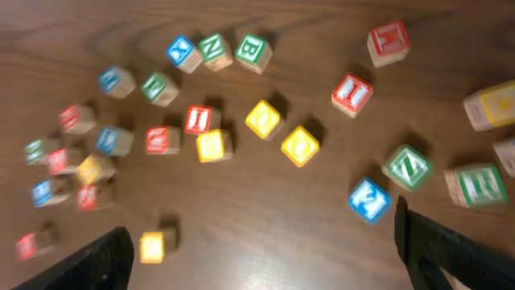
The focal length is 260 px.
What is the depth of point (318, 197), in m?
0.291
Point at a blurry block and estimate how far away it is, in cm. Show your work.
Pixel: (95, 168)
Edges: (87, 157), (101, 180)
Apparent size = sqrt((101 - 87)^2 + (180 - 157)^2) = 27 px
Real size ≈ 3.6 cm
Depth = focal length * real size / apparent size = 260 * 3.6 / 27 = 34.7 cm
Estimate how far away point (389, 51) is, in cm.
25.2
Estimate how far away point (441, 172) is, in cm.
25.7
